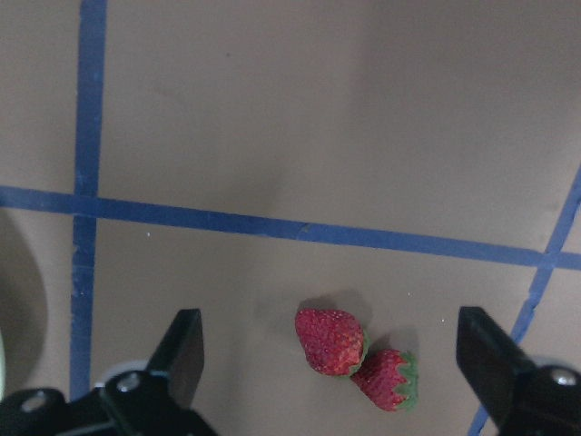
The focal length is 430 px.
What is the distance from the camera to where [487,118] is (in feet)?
0.66

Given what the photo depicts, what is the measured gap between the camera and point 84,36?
0.17 meters

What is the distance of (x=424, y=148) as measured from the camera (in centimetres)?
20.1

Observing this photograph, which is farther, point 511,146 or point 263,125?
point 511,146

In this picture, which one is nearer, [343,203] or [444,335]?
[343,203]

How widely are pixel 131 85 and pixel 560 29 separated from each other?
0.623ft

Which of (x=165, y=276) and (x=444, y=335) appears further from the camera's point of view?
(x=444, y=335)

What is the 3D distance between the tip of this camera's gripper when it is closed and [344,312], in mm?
63

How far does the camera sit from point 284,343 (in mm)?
229

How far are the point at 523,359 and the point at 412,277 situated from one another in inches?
4.57

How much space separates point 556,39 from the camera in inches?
7.55

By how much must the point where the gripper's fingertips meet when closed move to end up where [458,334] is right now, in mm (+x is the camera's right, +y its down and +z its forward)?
(43, 1, -16)

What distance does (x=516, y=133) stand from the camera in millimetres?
205

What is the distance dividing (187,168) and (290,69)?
62 millimetres

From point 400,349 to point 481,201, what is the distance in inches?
3.70

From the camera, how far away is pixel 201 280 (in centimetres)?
20.8

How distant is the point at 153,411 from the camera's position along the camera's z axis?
0.09 m

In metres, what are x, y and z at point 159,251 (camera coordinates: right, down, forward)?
(-0.065, 0.016, 0.200)

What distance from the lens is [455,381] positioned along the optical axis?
0.26 metres

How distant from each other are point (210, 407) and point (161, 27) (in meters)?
0.19

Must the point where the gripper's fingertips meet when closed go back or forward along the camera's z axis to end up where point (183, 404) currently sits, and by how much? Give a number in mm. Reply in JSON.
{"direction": "back", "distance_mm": 39}

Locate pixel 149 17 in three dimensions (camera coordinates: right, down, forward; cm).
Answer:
(-5.8, -7.8, 16.6)

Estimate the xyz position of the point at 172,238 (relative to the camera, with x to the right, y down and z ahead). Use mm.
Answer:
(-58, 10, 199)

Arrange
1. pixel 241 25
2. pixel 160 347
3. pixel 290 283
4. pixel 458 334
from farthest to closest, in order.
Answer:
pixel 290 283, pixel 241 25, pixel 458 334, pixel 160 347

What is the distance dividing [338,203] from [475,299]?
0.10 m

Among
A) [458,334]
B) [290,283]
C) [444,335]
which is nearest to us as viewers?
[458,334]

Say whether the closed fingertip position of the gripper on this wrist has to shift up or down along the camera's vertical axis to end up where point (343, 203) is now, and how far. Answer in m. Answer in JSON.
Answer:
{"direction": "up", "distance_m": 0.045}
